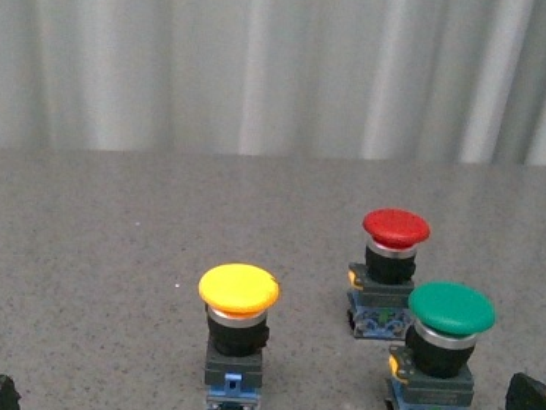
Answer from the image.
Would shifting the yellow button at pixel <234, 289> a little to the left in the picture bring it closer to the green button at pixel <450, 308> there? No
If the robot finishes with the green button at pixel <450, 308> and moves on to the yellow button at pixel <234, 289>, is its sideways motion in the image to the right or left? Left
